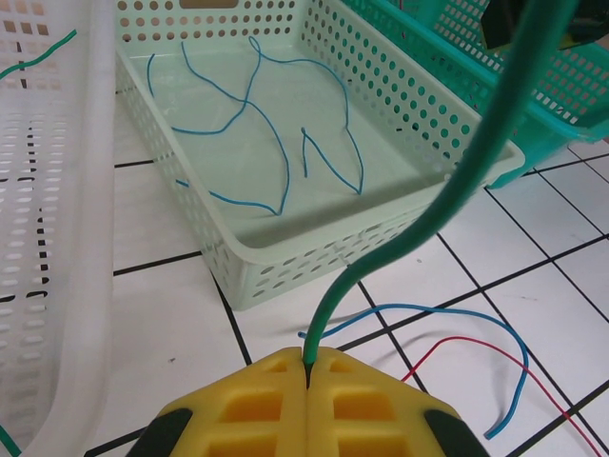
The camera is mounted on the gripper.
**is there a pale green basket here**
yes

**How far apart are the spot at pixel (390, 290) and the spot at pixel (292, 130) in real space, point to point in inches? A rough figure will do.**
7 inches

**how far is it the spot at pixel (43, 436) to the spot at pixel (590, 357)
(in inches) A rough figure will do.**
14 inches

